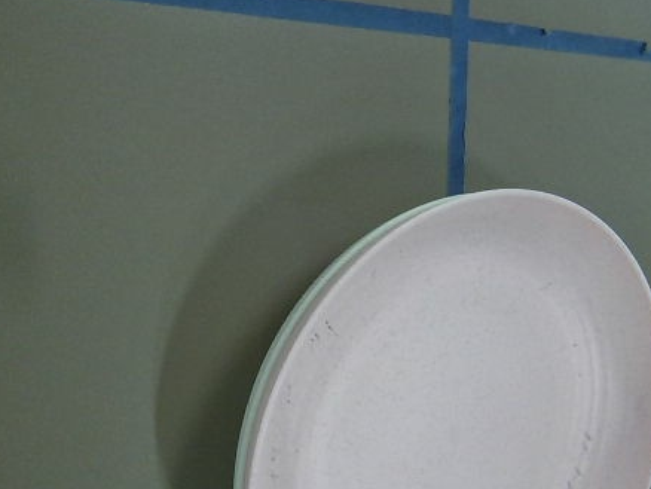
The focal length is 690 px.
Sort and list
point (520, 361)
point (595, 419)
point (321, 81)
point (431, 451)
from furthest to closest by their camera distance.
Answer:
point (595, 419)
point (520, 361)
point (431, 451)
point (321, 81)

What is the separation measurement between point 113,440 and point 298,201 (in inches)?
4.54

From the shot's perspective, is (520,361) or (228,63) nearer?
(228,63)

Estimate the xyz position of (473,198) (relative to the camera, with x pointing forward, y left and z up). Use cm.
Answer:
(26.9, -5.7, 1.8)

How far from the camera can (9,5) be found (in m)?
0.221

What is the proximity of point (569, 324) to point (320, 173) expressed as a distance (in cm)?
14.5

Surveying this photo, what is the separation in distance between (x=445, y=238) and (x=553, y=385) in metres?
0.110

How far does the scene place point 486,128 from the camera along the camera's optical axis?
32.4cm

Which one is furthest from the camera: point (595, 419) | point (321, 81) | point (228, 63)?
point (595, 419)

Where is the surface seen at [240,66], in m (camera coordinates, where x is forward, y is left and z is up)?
(0.262, 0.032, 0.068)

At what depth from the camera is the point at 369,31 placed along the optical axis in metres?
0.289

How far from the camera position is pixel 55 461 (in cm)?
24.0

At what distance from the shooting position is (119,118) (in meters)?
0.241

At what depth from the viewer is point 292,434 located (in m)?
0.268

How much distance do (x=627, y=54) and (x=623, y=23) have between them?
1.6 centimetres

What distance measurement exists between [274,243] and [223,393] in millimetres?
62

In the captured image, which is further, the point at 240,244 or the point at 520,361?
the point at 520,361

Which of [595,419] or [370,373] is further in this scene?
[595,419]

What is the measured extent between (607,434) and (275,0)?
26.1 cm

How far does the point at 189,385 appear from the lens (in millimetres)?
262

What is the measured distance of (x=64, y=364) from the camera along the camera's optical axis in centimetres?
23.9

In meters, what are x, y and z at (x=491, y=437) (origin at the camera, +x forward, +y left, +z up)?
(0.321, -0.076, -0.089)

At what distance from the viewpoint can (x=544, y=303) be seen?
0.325 metres
